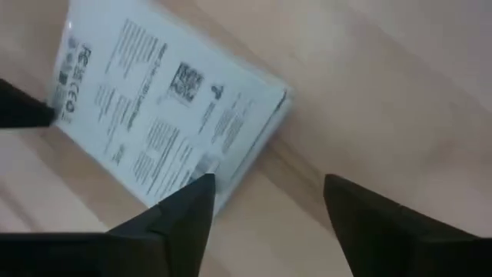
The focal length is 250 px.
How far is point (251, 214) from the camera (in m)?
0.132
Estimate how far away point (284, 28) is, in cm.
12.1
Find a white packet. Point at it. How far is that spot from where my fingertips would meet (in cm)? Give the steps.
Where the fingertips would meet: at (271, 182), depth ≈ 10.9 cm
White packet: at (171, 111), depth ≈ 13.1 cm
Forward = object depth − fingertip depth = 13.1 − 10.9 = 2.2 cm
Right of the fingertips ≈ -5.0 cm
Down from the fingertips ≈ -3.4 cm
Total distance = √(forward² + right² + down²) = √(2.2² + (-5.0)² + (-3.4)²) = 6.4 cm
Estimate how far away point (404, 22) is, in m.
0.109
